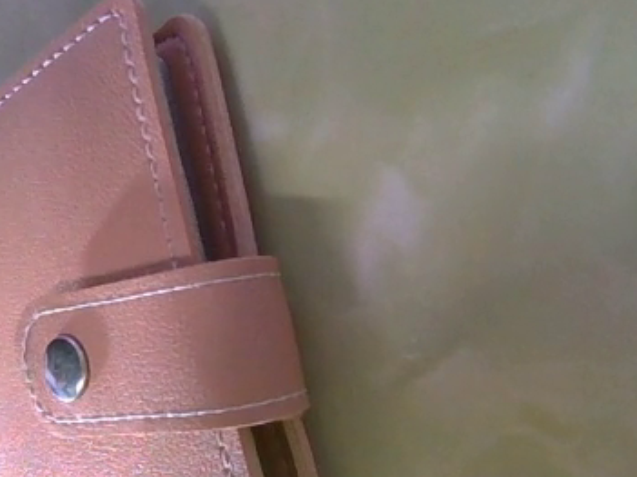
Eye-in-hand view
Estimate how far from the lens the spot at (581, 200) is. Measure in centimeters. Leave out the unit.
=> 8.0
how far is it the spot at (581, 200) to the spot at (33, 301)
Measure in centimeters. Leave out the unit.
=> 8.2
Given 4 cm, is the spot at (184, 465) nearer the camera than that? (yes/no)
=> no
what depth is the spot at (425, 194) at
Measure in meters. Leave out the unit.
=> 0.092
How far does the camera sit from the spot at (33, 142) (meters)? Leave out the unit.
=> 0.118
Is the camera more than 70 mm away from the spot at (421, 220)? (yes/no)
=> yes
